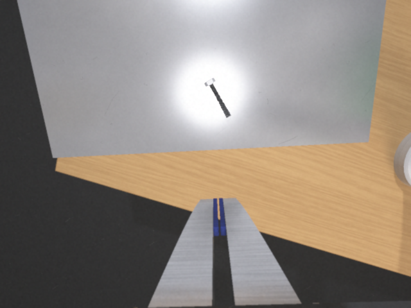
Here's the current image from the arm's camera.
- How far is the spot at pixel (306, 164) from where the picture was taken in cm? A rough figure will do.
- 32 cm
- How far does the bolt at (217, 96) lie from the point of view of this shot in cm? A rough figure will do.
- 29 cm
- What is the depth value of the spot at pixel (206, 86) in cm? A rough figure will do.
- 29 cm
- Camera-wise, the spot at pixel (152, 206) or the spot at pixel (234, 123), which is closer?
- the spot at pixel (234, 123)
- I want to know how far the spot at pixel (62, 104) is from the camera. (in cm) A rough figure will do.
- 31 cm
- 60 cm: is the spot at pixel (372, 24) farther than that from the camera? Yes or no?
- no
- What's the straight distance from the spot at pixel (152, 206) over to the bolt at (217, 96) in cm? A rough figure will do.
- 82 cm
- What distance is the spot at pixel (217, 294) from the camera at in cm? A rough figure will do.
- 114 cm
